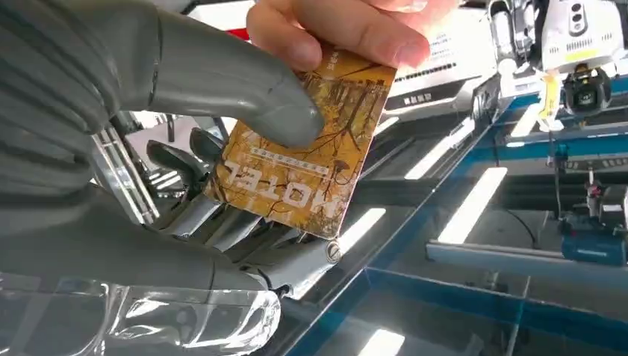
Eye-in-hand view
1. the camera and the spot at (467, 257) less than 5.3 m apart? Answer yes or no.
yes
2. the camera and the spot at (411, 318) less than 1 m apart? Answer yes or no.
no
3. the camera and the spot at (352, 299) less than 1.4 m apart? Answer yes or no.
no
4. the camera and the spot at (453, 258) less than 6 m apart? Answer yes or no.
yes
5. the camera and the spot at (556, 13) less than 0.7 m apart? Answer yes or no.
no
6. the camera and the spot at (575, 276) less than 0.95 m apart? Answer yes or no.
no
